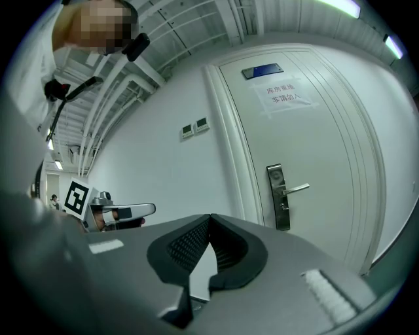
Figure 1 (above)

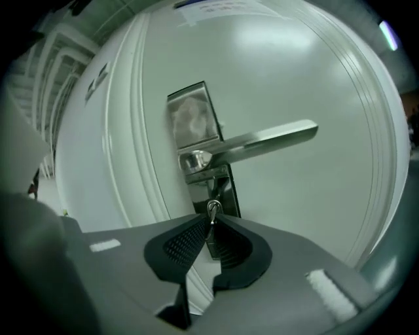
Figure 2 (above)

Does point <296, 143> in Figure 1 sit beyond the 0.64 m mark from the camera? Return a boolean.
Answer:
false
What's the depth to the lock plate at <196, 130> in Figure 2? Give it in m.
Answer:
0.136 m
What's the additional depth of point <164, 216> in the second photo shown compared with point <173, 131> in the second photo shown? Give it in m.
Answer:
0.026 m
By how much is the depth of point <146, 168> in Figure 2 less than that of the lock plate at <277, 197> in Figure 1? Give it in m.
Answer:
0.246 m
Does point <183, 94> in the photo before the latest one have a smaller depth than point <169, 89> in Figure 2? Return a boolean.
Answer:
false
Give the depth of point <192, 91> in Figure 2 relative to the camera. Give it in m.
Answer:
0.131 m
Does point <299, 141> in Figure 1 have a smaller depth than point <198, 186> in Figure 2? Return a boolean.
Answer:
false
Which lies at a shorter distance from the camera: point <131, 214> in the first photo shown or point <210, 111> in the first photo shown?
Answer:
point <131, 214> in the first photo shown
